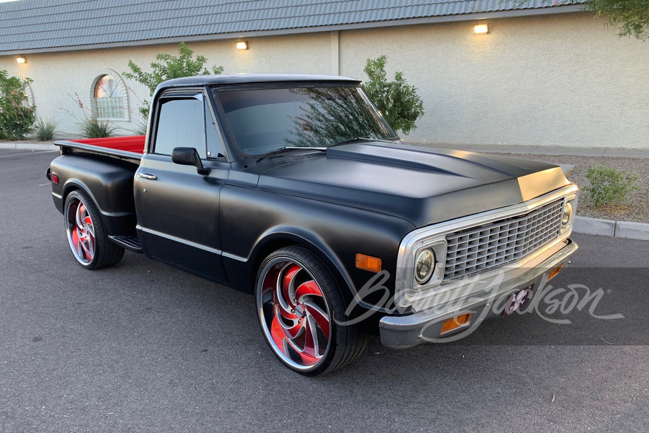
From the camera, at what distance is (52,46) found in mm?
18641

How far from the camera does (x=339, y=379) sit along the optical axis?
3.35 meters

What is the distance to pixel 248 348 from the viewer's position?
3.76 m

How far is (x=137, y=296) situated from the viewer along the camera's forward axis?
185 inches

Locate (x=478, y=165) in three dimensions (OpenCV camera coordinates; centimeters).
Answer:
(99, -33, 352)

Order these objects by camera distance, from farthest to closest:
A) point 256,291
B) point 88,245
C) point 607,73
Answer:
1. point 607,73
2. point 88,245
3. point 256,291

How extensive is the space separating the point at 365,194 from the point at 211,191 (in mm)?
1281

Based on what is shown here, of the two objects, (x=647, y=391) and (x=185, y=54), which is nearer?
(x=647, y=391)

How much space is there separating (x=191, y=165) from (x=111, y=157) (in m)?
1.68

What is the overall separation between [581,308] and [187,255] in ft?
9.97

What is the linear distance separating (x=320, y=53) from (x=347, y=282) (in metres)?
12.5

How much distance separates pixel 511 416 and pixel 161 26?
1632cm

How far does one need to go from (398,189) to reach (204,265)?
168cm

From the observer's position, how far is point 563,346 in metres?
3.64

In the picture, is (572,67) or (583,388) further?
(572,67)

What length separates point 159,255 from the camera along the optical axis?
4379 mm

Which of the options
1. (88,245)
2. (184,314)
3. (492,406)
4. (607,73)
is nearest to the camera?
(492,406)

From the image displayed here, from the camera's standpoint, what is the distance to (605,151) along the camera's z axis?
11.4 meters

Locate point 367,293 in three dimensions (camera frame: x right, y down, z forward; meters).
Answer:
(0.22, 0.40, 2.89)

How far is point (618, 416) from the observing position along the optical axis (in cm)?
287

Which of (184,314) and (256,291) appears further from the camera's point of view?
(184,314)

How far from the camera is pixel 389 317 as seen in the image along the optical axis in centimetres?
280

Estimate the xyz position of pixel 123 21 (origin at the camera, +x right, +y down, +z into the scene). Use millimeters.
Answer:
(-6436, -6259, 17531)
